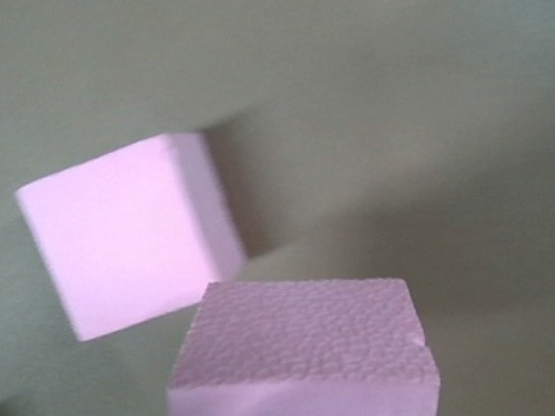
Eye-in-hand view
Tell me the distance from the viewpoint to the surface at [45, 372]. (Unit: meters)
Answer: around 0.301 metres
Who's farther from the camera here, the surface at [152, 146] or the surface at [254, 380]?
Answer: the surface at [152, 146]
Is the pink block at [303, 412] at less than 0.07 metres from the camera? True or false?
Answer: false
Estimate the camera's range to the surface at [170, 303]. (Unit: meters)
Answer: around 0.231 metres
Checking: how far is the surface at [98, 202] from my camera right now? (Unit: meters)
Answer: around 0.226 metres
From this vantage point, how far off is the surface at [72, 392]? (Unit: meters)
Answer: around 0.301 metres
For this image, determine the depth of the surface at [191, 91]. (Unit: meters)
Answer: around 0.280 metres
